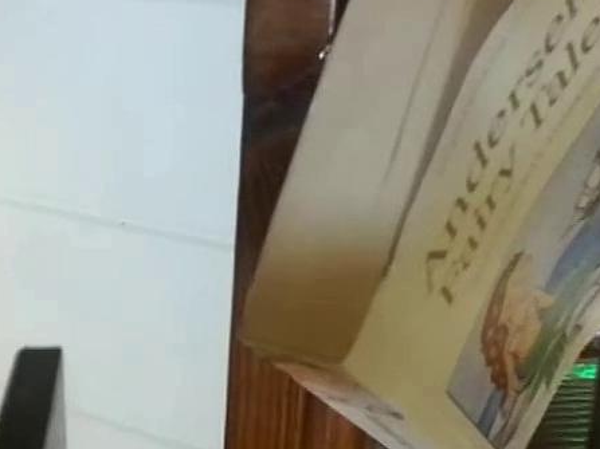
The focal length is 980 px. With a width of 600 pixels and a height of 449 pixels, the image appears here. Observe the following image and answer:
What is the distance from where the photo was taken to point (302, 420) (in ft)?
0.859

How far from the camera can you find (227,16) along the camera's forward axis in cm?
32.1

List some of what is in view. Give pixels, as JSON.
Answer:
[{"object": "book", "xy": [494, 165]}]

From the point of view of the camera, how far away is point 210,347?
0.356 m

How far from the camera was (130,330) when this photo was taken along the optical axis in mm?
368

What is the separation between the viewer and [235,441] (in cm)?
26.9

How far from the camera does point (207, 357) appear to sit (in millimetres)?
358

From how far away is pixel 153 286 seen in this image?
14.14 inches
